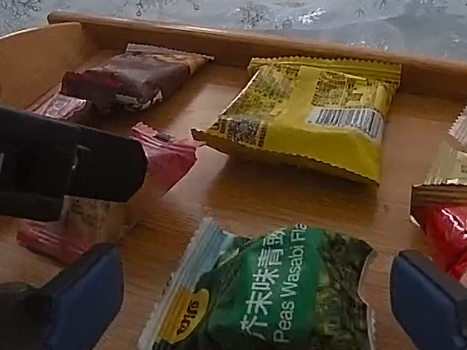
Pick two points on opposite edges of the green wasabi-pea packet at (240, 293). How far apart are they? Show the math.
Actual size ≈ 6.2 cm
Endpoints: (164, 287), (369, 305)
Size in pixels = sqrt((369 - 164)^2 + (305 - 287)^2) = 206 px
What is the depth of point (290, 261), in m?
0.172
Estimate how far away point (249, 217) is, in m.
0.231
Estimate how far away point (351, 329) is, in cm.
16.2
